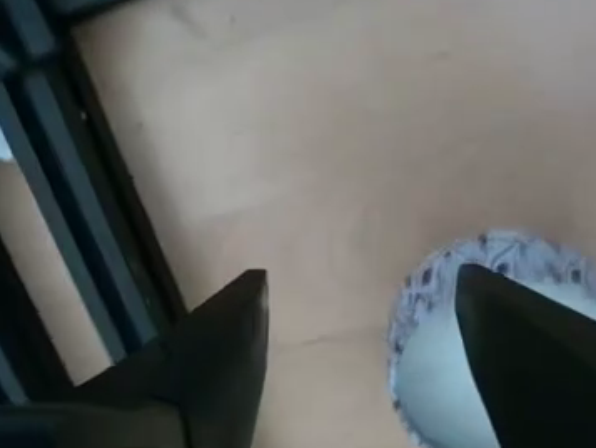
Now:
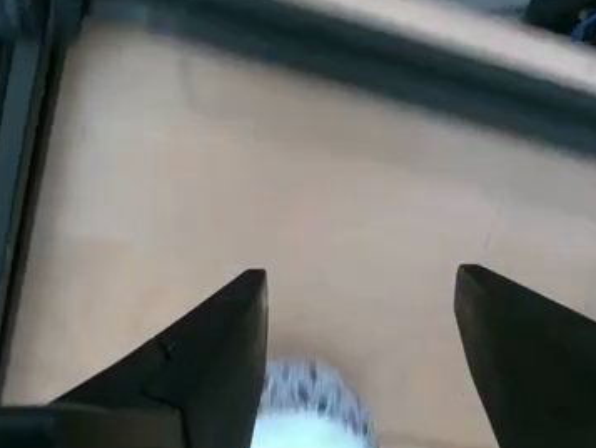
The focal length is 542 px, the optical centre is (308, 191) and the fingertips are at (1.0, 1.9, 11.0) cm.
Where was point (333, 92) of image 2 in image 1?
out of view
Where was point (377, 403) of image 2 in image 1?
[593, 243]
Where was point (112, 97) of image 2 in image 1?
[147, 80]
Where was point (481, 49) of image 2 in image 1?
out of view
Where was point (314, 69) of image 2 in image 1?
out of view
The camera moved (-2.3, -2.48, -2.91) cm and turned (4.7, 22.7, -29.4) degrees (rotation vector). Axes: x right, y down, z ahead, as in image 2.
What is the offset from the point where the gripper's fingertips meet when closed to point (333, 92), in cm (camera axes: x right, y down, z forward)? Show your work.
Same point in image 1: out of view, so can't triangulate
Depth ≈ 16.1 cm
Right of the camera = (x − centre x) × depth ÷ focal length = (333 − 308) × 16.1 ÷ 542 = 0.7 cm
Down from the camera = (y − centre y) × depth ÷ focal length = (92 − 191) × 16.1 ÷ 542 = -2.9 cm
From the fingertips = (right, down, depth) − fingertips = (0.7, -2.9, 16.1) − (1.0, 1.9, 11.0) = (-0.3, -4.8, 5.1) cm
Between the fingers? no
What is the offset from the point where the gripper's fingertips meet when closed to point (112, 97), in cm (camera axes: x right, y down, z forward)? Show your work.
Same point in image 1: (147, 80)
Lens distortion: small
Corrected for the turn = (147, 80) rotated by (-4.7, -22.7, 29.4) degrees = (-29, -29)
Shift in x = -29 − 112 = -141 px
Pixels from centre = -29 − 308 = -337 px
Depth = (focal length × move right − pixels from centre × move ahead) ÷ shift = (542 × (-2.3) − (-337) × (-2.91)) ÷ (-141) = (-1246.6 − 980.67) ÷ (-141) = -2227.27 ÷ (-141) = 15.8 cm
Right of the camera = (x − centre x) × depth ÷ focal length = (112 − 308) × 15.8 ÷ 542 = -5.7 cm
Down from the camera = (y − centre y) × depth ÷ focal length = (97 − 191) × 15.8 ÷ 542 = -2.7 cm
From the fingertips = (right, down, depth) − fingertips = (-5.7, -2.7, 15.8) − (1.0, 1.9, 11.0) = (-6.7, -4.6, 4.8) cm
Between the fingers? no
